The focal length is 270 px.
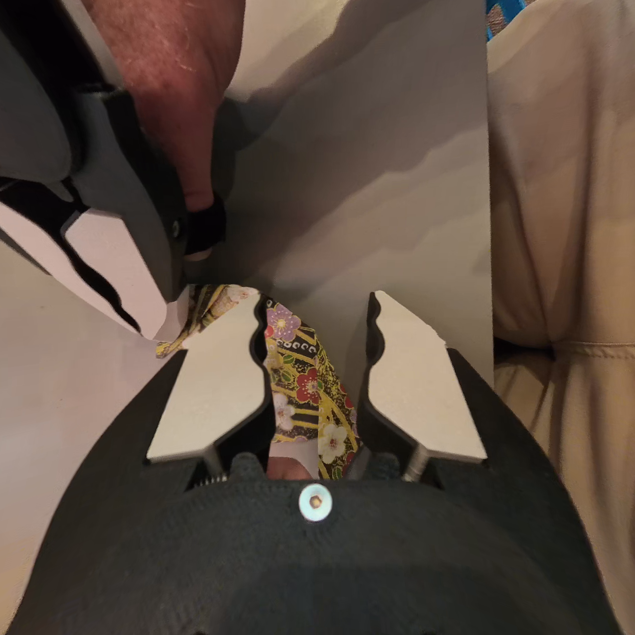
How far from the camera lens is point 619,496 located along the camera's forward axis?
0.458 ft

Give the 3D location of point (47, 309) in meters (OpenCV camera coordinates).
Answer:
(-0.183, -0.005, 0.180)

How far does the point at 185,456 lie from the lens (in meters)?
0.060

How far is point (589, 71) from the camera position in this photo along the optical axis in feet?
0.498

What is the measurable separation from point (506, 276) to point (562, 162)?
7.2cm

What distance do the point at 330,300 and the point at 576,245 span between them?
0.155 meters

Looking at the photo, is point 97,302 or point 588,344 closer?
point 97,302

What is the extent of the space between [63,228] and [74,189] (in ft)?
0.061

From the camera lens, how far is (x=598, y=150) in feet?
0.483

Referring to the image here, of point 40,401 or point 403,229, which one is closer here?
point 403,229

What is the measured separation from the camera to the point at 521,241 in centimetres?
17.8

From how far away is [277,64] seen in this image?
15.0 cm

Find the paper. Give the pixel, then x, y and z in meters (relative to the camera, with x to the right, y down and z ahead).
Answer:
(302,378), at (-0.008, 0.033, 0.147)

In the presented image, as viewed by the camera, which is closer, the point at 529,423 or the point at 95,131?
the point at 95,131

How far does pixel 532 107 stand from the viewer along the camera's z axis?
16.6 cm

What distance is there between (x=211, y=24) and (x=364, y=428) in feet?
0.414

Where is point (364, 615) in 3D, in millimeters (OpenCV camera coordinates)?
(7, 42, 37)

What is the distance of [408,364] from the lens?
0.084 meters
